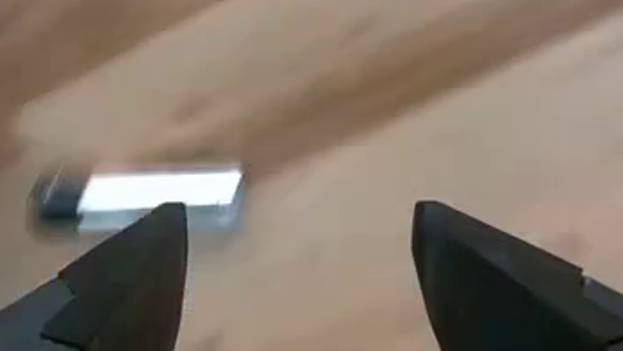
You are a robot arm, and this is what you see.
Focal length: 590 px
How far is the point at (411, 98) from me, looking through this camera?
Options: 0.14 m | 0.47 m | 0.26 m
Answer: 0.14 m
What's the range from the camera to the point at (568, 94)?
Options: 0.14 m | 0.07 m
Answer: 0.14 m
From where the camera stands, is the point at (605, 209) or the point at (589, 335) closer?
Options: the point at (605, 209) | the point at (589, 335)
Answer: the point at (589, 335)
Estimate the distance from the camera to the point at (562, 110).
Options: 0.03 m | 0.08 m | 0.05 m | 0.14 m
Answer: 0.14 m
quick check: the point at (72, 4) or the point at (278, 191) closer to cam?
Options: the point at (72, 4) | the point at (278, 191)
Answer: the point at (72, 4)
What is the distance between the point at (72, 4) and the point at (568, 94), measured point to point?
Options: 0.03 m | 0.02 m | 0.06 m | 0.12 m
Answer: 0.12 m
